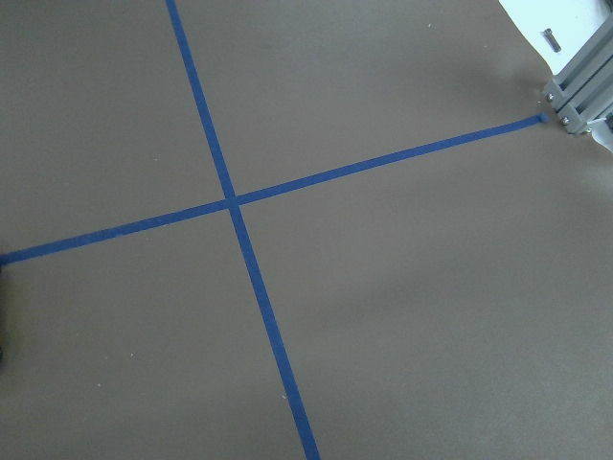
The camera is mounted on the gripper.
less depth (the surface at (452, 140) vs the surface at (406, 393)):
the surface at (406, 393)
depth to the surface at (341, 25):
20.7 inches
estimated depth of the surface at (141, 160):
16.7 inches
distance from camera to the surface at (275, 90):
18.7 inches
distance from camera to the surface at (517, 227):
17.4 inches
